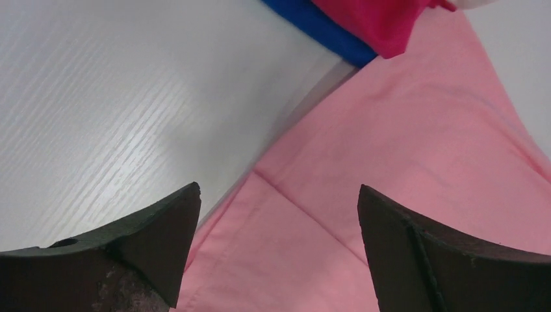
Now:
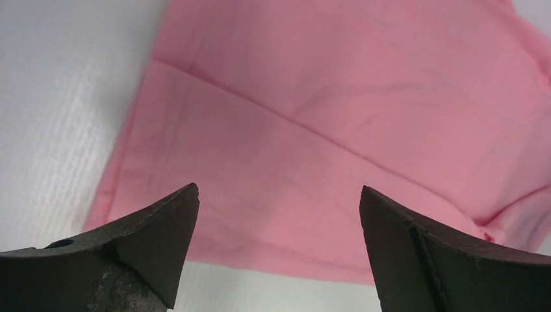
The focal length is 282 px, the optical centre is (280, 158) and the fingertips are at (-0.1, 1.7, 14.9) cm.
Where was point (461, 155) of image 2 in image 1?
out of view
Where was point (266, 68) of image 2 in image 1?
[336, 199]
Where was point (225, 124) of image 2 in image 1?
[289, 234]
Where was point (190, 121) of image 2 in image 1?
[264, 226]
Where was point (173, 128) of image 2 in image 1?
[249, 228]
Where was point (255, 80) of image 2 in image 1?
[325, 206]
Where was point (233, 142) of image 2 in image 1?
[291, 250]
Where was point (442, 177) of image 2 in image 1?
out of view
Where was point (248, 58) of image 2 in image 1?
[324, 188]
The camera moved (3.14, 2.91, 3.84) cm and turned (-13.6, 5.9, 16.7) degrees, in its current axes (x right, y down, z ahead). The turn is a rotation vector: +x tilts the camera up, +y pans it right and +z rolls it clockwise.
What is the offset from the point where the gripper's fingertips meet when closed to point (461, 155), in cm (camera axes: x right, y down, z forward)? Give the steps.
In image 1: out of view, so can't triangulate
Depth ≈ 30.5 cm
Right of the camera ≈ 19.8 cm
Down from the camera ≈ -0.4 cm
From the fingertips = (right, down, depth) - fingertips = (19.8, -0.4, 30.5) - (-0.1, 1.7, 14.9) = (19.9, -2.1, 15.6) cm
Between the fingers? no
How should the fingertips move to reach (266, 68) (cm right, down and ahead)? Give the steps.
In image 1: (336, 199)
Lens distortion: small
Corrected for the turn = (336, 199) rotated by (13.6, -5.9, -16.7) degrees = (306, 119)
Parallax in y = 119 - 68 = 51 px
Pixels from centre = 119 - 158 = -39 px
Depth = (focal length × move down - pixels from centre × move ahead) / parallax = (282 × 2.91 - (-39) × 3.84) / 51 = (820.62 - (-149.76)) / 51 = 970.38 / 51 = 19.0 cm
Right of the camera = (x - centre x) × depth / focal length = (266 - 280) × 19.0 / 282 = -0.9 cm
Down from the camera = (y - centre y) × depth / focal length = (68 - 158) × 19.0 / 282 = -6.1 cm
From the fingertips = (right, down, depth) - fingertips = (-0.9, -6.1, 19.0) - (-0.1, 1.7, 14.9) = (-0.8, -7.8, 4.1) cm
Between the fingers? no
